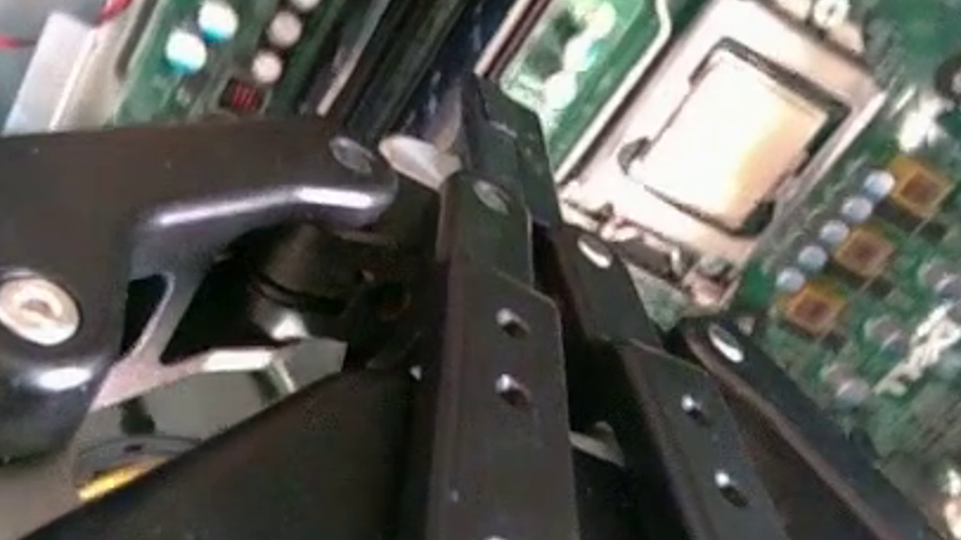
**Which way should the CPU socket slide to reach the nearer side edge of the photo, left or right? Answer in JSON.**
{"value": "right"}

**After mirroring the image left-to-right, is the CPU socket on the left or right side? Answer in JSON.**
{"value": "left"}

